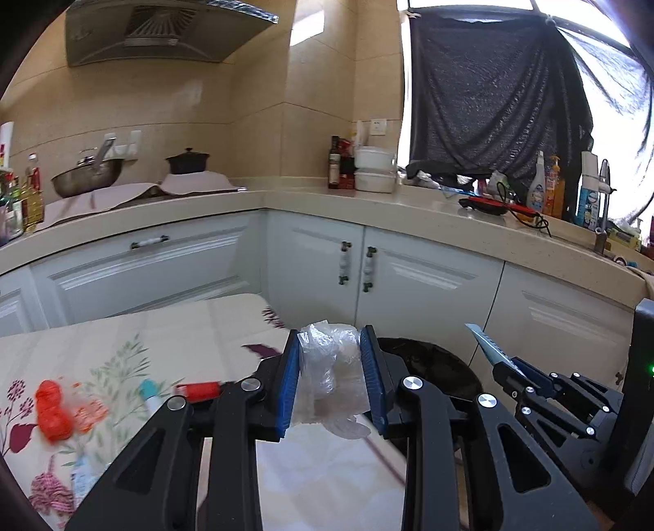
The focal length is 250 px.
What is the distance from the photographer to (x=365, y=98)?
1.023 m

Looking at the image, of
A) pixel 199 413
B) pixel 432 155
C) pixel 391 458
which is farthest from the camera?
pixel 432 155

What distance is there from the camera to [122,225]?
1.519ft

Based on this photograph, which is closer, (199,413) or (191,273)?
(199,413)

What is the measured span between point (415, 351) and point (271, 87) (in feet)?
3.579

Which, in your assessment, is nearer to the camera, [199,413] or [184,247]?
[199,413]

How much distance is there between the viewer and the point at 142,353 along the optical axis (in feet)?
0.895

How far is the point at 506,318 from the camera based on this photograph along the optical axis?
42.6 centimetres

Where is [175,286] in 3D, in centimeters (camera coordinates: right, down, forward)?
(-46.1, 3.6, 64.6)

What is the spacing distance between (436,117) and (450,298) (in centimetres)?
89.8

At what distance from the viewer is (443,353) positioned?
0.431 meters

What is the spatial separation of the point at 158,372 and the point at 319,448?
0.221 meters

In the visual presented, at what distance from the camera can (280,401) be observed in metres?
0.072

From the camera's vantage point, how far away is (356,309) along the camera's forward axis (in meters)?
0.688

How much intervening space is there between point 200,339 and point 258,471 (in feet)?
0.728

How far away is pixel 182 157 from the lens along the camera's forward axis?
29.88 inches

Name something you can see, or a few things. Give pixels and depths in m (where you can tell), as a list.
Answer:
- red cylinder (202, 390): 0.217 m
- crumpled clear plastic wrap (331, 376)
- light blue tube (489, 347): 0.184 m
- black-lined trash bin (433, 360): 0.442 m

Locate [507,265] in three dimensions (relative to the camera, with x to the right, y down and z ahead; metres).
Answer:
(0.348, -0.017, 0.406)
